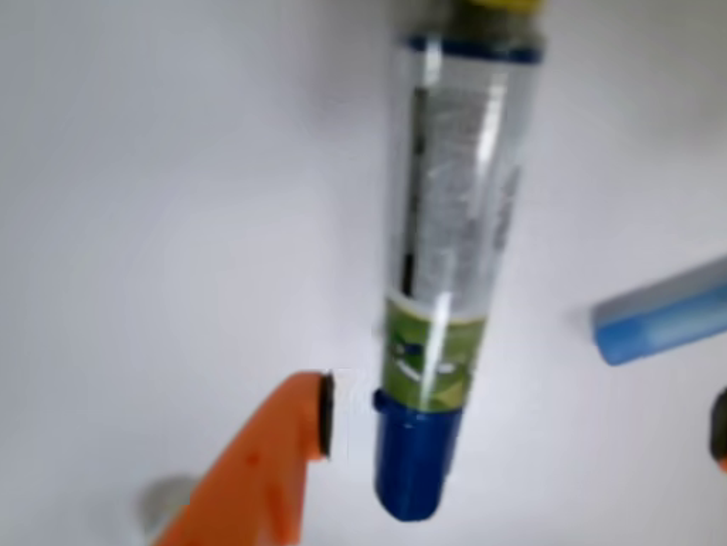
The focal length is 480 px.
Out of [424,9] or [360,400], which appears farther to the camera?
[360,400]

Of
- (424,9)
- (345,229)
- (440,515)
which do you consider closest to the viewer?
(424,9)

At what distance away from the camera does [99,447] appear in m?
0.146

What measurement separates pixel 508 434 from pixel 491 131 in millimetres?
81

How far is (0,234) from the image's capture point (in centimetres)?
11.9

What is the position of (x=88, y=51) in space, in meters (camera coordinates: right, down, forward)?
(-0.054, -0.044, 0.098)

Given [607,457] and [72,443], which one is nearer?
[607,457]

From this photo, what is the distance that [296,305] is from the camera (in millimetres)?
115

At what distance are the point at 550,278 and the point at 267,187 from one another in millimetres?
63

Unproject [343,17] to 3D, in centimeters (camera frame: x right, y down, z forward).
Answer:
(-0.4, -4.6, 8.7)

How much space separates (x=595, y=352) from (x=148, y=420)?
0.118 m

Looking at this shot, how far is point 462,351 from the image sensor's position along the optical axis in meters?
0.087

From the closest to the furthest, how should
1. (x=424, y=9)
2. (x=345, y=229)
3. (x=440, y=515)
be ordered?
(x=424, y=9) → (x=345, y=229) → (x=440, y=515)

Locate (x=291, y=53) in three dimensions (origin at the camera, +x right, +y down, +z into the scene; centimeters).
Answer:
(-1.4, -4.1, 9.1)

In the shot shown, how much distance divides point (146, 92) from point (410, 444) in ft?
0.292

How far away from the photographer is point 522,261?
100mm

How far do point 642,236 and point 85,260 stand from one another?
124mm

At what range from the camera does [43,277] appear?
4.83 inches

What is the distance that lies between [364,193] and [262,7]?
0.127 ft

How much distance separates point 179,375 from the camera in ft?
0.424

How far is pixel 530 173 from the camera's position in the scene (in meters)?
0.093

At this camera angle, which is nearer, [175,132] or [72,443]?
[175,132]

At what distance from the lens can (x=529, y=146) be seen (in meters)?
0.091
